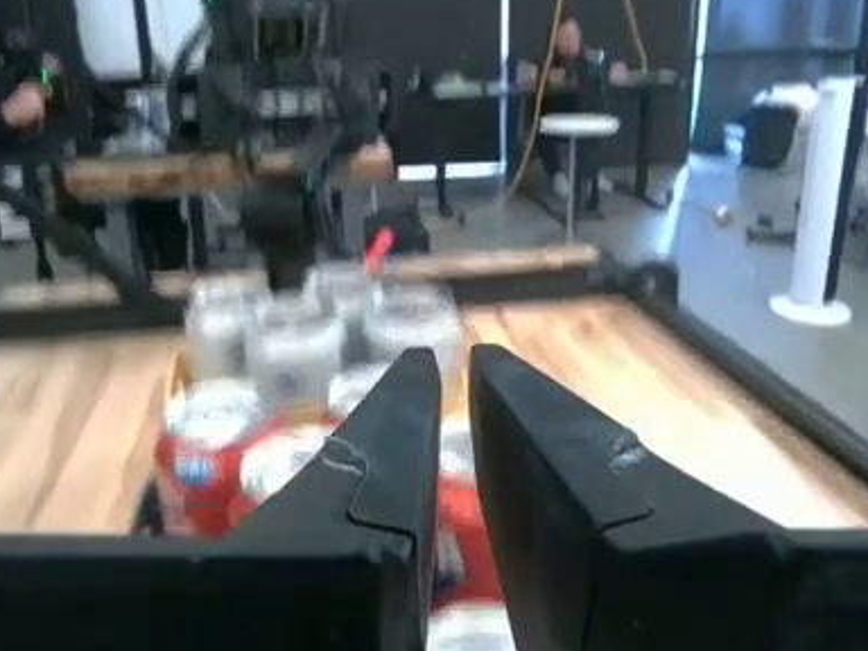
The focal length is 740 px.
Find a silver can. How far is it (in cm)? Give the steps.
Position in the image: (299, 333)
Edges: (247, 350), (342, 359)
Span in pixels = √((342 - 247)² + (359 - 350)²) = 95 px
Physical span ≈ 6.0 cm
Depth = focal length × physical span / span in pixels = 740 × 6.0 / 95 = 46.7 cm
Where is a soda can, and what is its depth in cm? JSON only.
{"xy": [213, 423], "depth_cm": 36.4}
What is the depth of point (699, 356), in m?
0.70
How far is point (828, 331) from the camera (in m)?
2.95
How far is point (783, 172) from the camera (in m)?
4.77
